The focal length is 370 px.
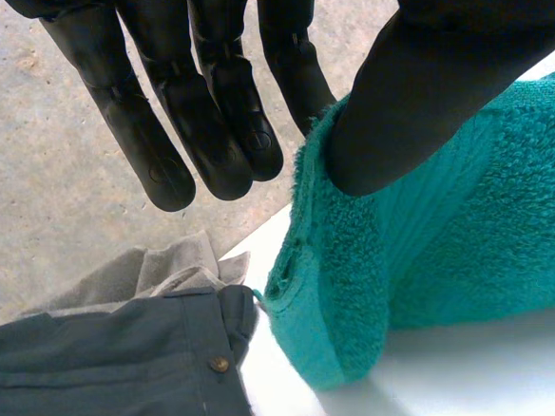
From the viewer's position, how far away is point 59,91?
53.2cm

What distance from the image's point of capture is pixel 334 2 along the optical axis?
2.195 feet

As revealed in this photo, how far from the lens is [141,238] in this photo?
602 mm

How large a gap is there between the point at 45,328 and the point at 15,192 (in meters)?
0.30

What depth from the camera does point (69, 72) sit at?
20.99 inches

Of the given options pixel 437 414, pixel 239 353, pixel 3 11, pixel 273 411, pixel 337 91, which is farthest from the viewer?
pixel 337 91

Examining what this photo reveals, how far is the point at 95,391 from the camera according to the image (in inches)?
10.66

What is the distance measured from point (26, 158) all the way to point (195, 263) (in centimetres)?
29.3

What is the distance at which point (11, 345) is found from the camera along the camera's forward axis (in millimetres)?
297

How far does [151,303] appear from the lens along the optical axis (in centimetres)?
35.9

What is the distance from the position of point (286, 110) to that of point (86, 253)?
406 millimetres

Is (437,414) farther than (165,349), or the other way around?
(165,349)

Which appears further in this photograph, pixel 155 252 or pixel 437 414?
pixel 155 252

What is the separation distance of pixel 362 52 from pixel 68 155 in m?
0.54

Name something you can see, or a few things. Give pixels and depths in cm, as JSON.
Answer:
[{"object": "button", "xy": [219, 363], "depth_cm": 31.5}]

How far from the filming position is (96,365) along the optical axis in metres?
0.29

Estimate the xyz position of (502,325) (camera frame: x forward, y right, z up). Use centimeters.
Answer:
(24.5, 14.7, -7.7)

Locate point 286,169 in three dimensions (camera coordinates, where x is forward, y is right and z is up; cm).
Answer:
(68.0, 1.6, 7.0)
